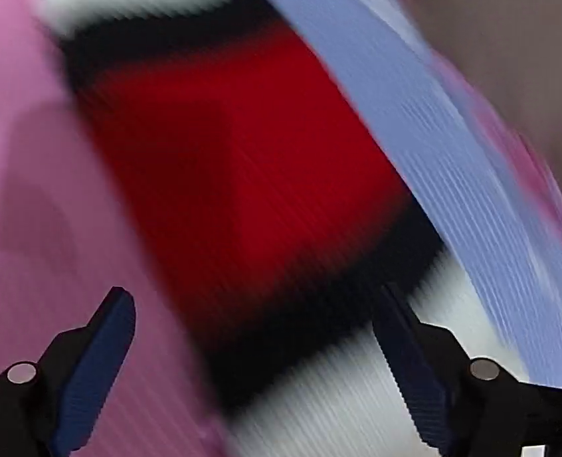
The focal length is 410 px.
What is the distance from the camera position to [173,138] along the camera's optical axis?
162 mm

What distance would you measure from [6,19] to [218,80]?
10.7 cm

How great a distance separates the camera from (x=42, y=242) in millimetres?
128

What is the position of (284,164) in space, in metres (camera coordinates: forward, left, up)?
(0.181, -0.002, 0.028)

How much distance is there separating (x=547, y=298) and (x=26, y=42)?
38.5cm

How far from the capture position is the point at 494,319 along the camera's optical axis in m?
0.237

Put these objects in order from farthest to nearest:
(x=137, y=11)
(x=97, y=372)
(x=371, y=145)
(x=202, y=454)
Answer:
(x=371, y=145), (x=137, y=11), (x=202, y=454), (x=97, y=372)

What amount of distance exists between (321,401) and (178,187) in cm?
10.4

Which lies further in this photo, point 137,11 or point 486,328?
point 486,328

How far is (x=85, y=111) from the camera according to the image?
0.147m

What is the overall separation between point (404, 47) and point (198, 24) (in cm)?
15.9

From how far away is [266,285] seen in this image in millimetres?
163

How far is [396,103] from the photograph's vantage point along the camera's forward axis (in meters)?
0.241

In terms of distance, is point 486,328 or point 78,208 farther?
point 486,328

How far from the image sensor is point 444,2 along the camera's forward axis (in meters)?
0.322

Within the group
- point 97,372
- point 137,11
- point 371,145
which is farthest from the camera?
point 371,145

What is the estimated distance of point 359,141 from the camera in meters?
0.211

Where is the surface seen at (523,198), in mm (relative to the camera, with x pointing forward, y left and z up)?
(307, -209, 20)

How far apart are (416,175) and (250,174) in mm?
110

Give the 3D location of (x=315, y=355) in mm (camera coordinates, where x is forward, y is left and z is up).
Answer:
(161, -15, -52)

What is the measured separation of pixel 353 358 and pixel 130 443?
0.313ft

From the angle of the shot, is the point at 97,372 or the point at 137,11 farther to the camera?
the point at 137,11

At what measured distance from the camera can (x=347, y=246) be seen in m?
0.186
